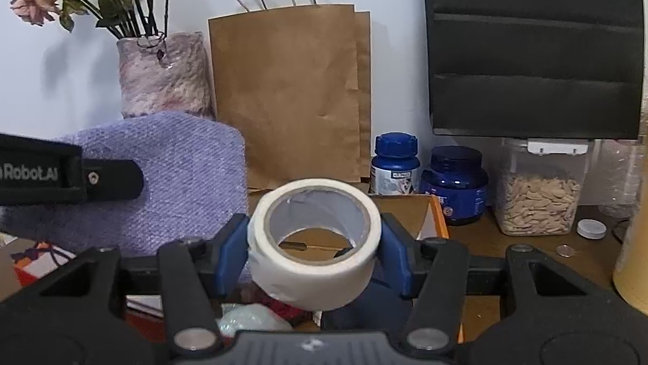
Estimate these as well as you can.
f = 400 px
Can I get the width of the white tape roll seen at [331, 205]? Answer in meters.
about 0.042 meters
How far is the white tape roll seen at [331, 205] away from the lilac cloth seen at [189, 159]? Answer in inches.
about 3.9 inches
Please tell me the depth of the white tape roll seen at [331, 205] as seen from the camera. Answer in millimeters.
about 152 millimeters
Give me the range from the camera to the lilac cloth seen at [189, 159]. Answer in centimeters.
about 21.5 centimeters
